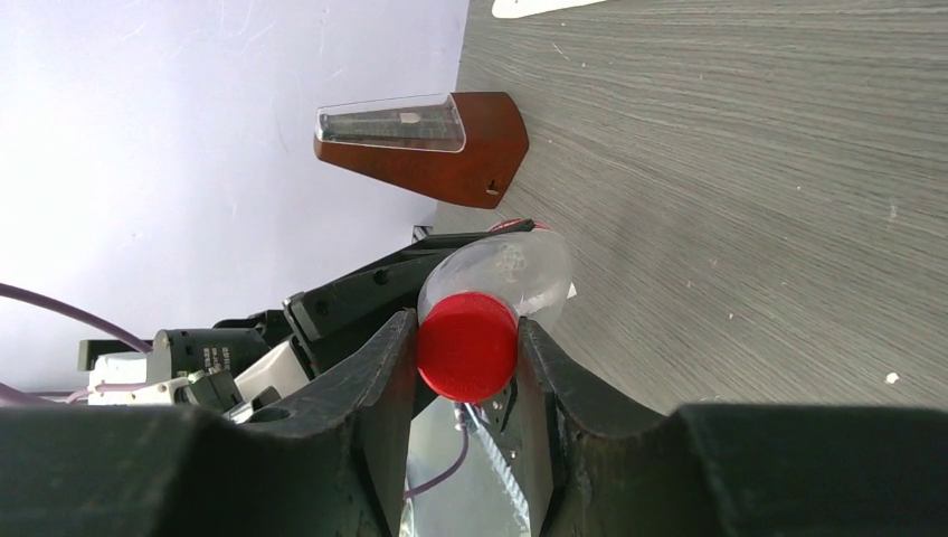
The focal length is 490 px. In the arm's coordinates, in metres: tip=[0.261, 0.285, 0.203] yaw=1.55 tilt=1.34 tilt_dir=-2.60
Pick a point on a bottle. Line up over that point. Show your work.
Bottle: at (502, 282)
Going straight down, the gripper lands at: (834, 322)
Error right in the image ≈ -0.032 m
Error up in the image ≈ 0.015 m
Image right, in the arm's axes = (cos(yaw), sin(yaw)) = (cos(1.55), sin(1.55)) = (0.021, 1.000)
Image up, in the arm's axes = (-sin(yaw), cos(yaw)) = (-1.000, 0.021)
Move = error right × image right + error up × image up = -0.032 × (0.021, 1.000) + 0.015 × (-1.000, 0.021) = (-0.016, -0.032) m
New position = tip + move = (0.261, 0.285) + (-0.016, -0.032) = (0.245, 0.253) m
Length of the move = √((-0.016)² + (-0.032)²) = 0.036 m
Lined up before the move (within 0.02 m)? 0.036 ≥ 0.02, so no
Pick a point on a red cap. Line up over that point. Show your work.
Red cap: at (468, 327)
Going straight down, the gripper lands at: (834, 322)
Error right in the image ≈ 0.015 m (measured parallel to the ground, though from here the point appears left of the landing spot)
Error up in the image ≈ -0.001 m
Image right, in the arm's axes = (cos(yaw), sin(yaw)) = (cos(1.55), sin(1.55)) = (0.021, 1.000)
Image up, in the arm's axes = (-sin(yaw), cos(yaw)) = (-1.000, 0.021)
Move = error right × image right + error up × image up = 0.015 × (0.021, 1.000) + (-0.001) × (-1.000, 0.021) = (0.001, 0.015) m
New position = tip + move = (0.261, 0.285) + (0.001, 0.015) = (0.262, 0.300) m
Length of the move = √(0.001² + 0.015²) = 0.015 m
Lined up before the move (within 0.02 m)? 0.015 < 0.02, so yes
